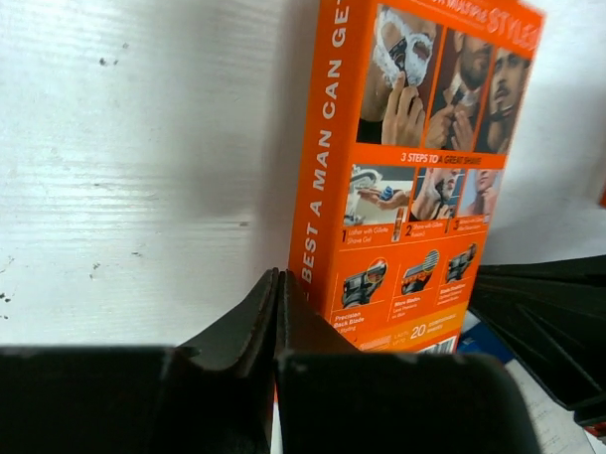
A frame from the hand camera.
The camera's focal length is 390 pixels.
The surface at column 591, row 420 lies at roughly 17.6 cm from the camera.
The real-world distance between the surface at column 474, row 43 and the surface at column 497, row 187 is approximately 6.3 cm.
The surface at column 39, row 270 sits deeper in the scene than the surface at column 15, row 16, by 3.9 cm.
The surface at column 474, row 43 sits 14.1 cm from the camera.
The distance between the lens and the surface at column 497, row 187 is 17.3 cm.
